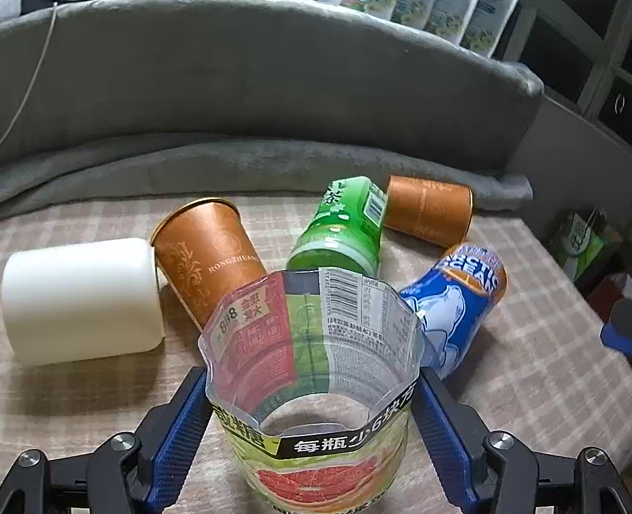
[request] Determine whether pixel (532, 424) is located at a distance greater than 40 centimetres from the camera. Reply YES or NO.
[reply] NO
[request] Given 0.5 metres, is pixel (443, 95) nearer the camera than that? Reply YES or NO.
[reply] YES
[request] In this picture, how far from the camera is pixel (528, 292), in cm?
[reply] 34.7 centimetres
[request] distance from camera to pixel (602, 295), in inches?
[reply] 22.1 inches
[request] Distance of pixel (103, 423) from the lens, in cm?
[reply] 16.3 centimetres
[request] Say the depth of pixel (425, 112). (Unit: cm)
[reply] 39.0 centimetres
